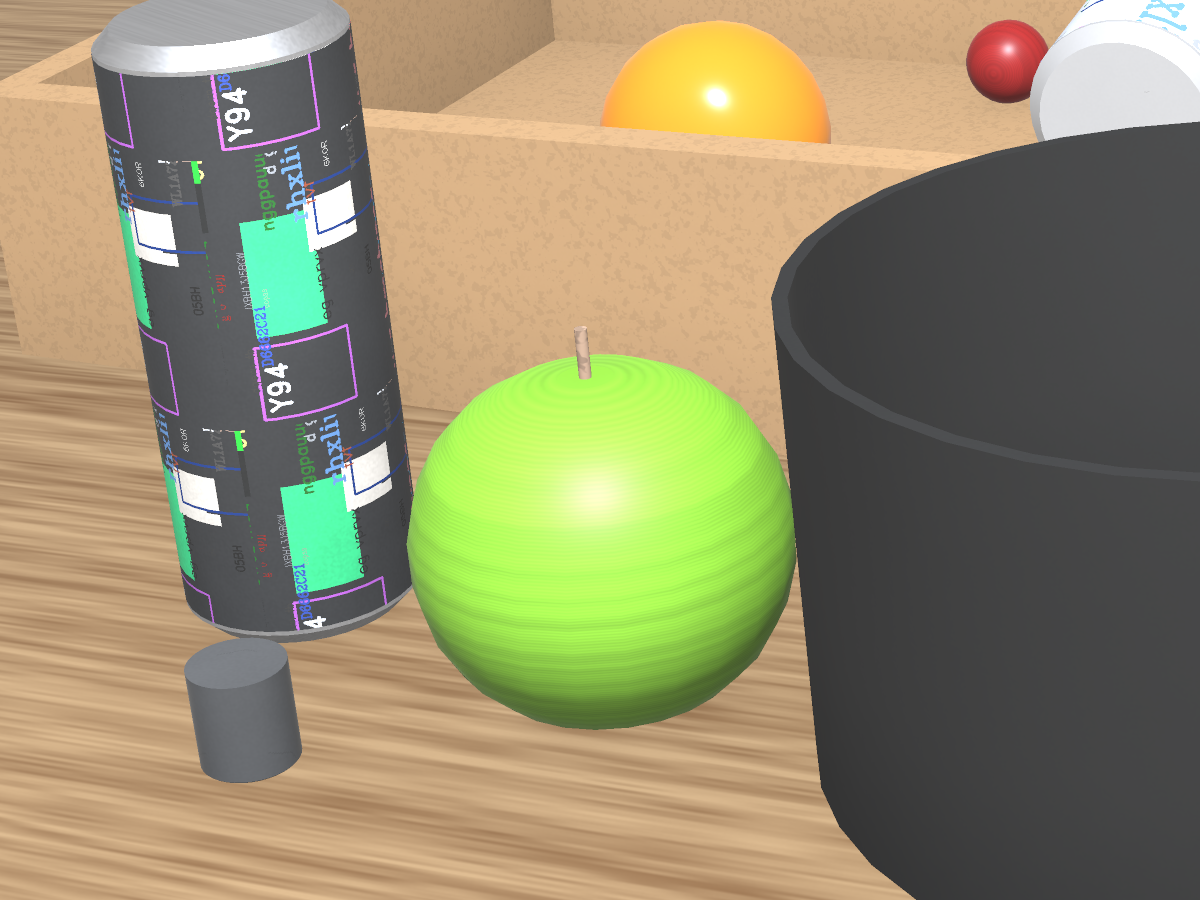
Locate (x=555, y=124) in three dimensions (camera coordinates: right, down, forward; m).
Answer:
(-0.011, -0.078, 0.678)

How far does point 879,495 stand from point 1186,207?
14.8 centimetres

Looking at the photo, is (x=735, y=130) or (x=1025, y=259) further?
(x=735, y=130)

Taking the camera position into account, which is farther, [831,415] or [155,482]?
[155,482]

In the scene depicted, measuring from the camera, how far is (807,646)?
1.715ft

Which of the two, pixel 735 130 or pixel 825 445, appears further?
pixel 735 130

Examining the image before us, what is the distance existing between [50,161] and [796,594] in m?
0.255

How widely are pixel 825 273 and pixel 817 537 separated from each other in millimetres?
66

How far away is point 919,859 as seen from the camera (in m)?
0.494

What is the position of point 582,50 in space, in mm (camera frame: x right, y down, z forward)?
(-6, -140, 983)

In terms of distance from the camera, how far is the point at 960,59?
3.043ft

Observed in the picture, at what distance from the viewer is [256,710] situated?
21.71 inches

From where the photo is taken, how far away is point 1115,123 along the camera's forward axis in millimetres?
717

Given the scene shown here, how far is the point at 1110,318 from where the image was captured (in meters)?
0.589

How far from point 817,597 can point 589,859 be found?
6.7 centimetres

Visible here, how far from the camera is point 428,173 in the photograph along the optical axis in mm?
688

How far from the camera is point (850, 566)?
483 mm
